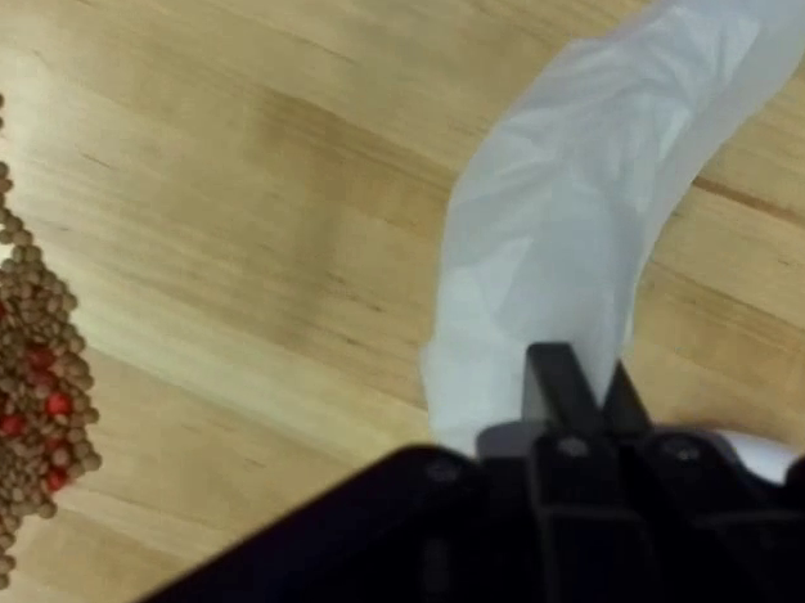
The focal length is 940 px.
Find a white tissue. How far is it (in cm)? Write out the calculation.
Pixel: (593, 154)
Edges: (495, 127), (662, 225)
Size in pixels = sqrt((662 - 495)^2 + (225 - 127)^2) = 194 px
Actual size: about 3.7 cm
Distance = focal length * actual size / size in pixels = 940 * 3.7 / 194 = 17.9 cm
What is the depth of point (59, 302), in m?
0.319
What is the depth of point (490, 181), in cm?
17.6
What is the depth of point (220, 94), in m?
0.321
